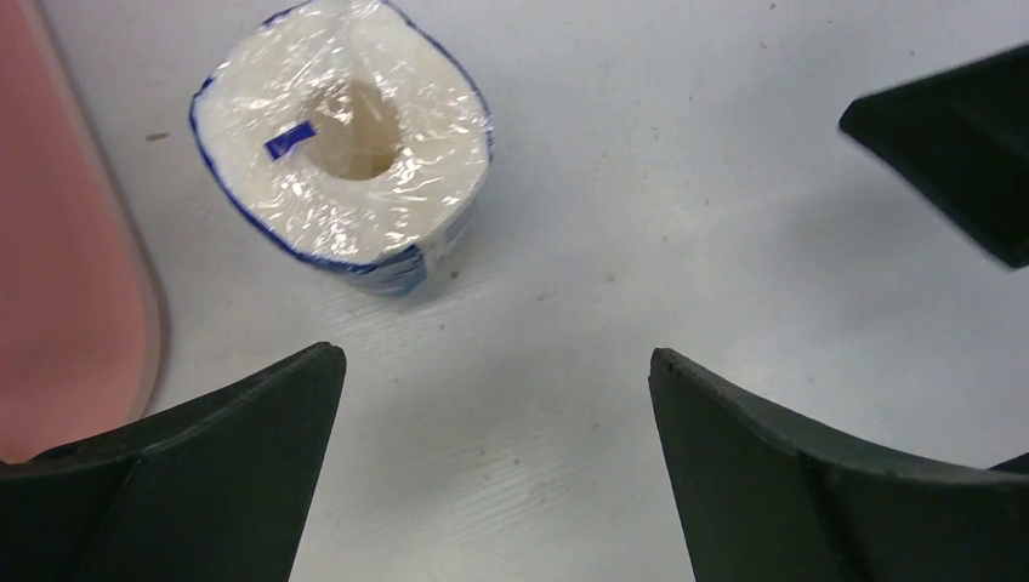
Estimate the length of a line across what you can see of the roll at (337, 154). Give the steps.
Real size ≈ 9.9 cm
Edges: (268, 235), (435, 40)
Size in the image = √((435 - 268)² + (235 - 40)²) = 257 px
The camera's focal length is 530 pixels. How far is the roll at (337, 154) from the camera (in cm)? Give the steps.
Distance = focal length · real size / size in the image = 530 · 9.9 / 257 = 20.4 cm
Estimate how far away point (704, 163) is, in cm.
33.5
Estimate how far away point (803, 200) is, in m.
0.34
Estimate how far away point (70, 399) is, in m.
0.25
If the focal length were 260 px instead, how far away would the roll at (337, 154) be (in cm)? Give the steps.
Distance = focal length · real size / size in the image = 260 · 9.9 / 257 = 10.0 cm
